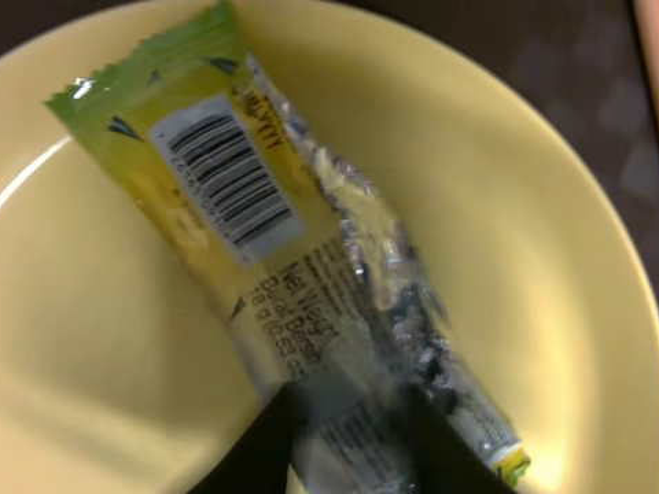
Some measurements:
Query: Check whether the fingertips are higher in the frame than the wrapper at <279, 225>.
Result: no
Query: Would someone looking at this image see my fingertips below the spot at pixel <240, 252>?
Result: yes
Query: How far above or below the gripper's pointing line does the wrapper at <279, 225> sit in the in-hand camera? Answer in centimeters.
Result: 4.1 centimetres up
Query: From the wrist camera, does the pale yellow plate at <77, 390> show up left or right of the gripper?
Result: left
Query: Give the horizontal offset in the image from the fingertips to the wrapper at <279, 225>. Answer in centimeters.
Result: 1.1 centimetres to the left
